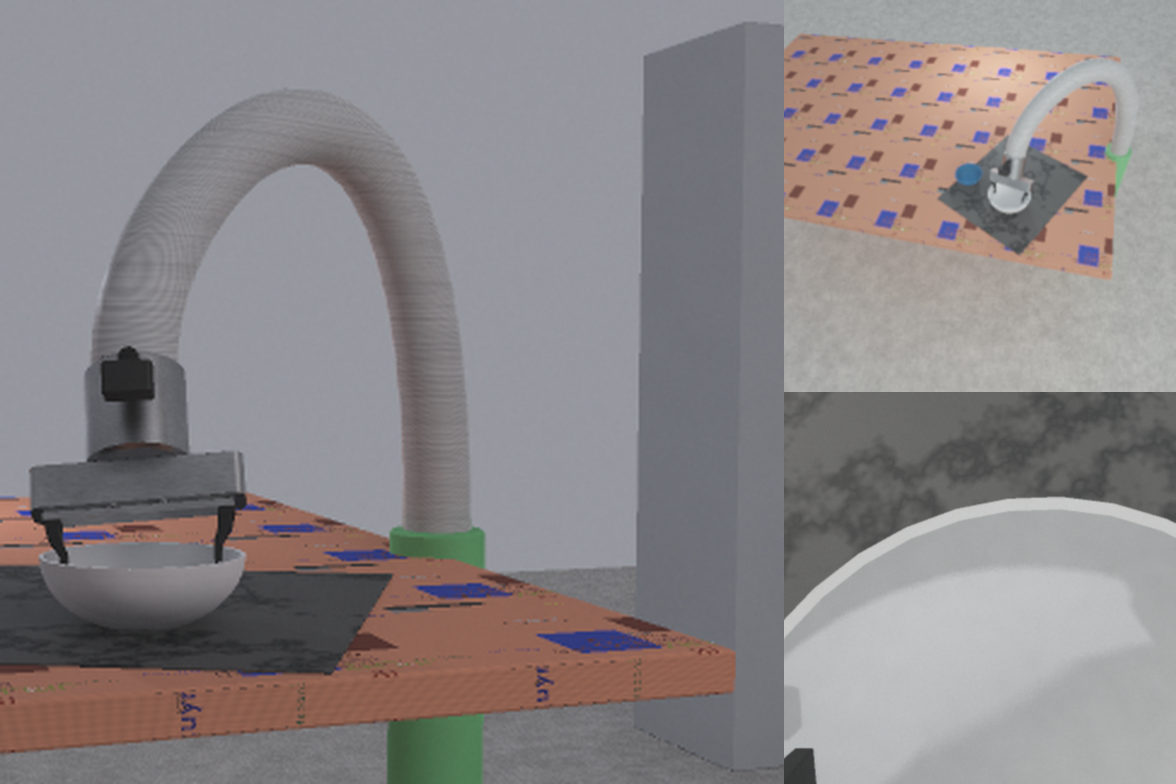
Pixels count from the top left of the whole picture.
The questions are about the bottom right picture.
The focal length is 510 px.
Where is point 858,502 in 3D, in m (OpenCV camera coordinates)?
(-0.040, -0.029, 0.178)

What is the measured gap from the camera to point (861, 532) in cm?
17.5

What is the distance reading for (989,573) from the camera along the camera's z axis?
0.442 ft

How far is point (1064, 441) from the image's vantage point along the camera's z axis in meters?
0.170

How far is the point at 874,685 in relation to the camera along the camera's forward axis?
0.460 ft

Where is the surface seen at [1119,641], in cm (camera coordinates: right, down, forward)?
(3.9, 1.5, 13.7)

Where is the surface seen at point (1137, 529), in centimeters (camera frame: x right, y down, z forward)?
(3.5, -1.3, 11.1)

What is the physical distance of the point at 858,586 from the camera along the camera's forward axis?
123 mm

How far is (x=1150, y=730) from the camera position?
0.135 m

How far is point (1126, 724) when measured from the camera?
0.137 m

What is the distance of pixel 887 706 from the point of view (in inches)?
5.61

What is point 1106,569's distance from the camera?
5.03 inches
